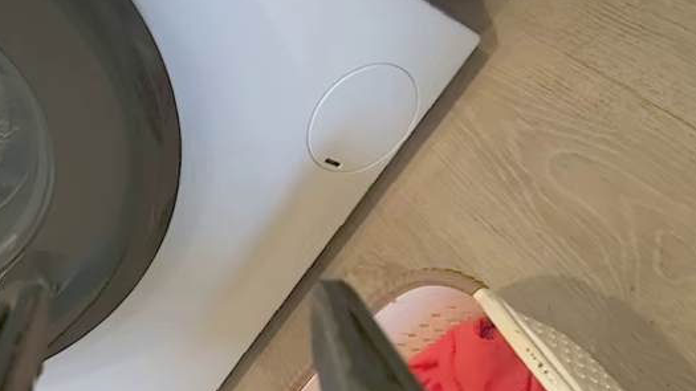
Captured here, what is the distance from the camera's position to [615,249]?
540 mm

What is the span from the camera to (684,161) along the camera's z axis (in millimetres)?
524

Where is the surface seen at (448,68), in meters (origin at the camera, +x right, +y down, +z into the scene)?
(0.086, -0.116, 0.639)

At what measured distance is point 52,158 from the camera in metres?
0.48

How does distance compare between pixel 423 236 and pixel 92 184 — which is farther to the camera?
pixel 423 236

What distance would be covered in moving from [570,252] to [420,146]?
18.7 cm

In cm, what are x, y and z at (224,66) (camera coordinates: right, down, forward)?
(-9.9, -10.4, 52.2)

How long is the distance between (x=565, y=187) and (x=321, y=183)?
20.4cm

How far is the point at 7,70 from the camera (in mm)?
442

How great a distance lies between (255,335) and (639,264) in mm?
391

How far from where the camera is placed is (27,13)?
1.292 feet

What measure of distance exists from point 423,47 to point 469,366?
0.28m

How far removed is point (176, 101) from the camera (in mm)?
516

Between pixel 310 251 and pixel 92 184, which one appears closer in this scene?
pixel 92 184

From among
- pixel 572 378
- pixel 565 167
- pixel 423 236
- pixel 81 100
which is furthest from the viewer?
pixel 423 236

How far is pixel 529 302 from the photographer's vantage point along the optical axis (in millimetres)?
573

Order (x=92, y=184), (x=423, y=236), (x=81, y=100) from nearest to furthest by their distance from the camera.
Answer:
(x=81, y=100), (x=92, y=184), (x=423, y=236)

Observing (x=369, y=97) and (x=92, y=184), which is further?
(x=369, y=97)

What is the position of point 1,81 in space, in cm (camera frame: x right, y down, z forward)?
(-25.8, -8.7, 44.8)

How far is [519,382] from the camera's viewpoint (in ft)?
1.55

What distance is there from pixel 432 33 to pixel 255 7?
173 millimetres

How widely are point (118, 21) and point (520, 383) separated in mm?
360

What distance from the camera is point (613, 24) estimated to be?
593 millimetres
